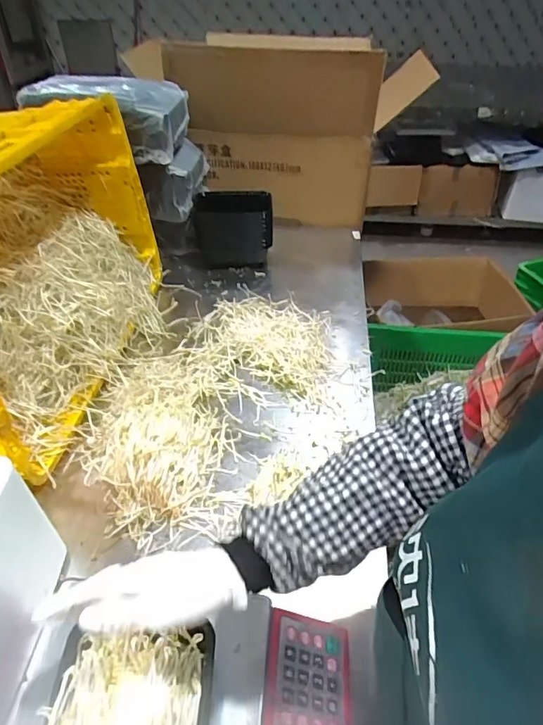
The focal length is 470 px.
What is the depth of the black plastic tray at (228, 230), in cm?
114.6
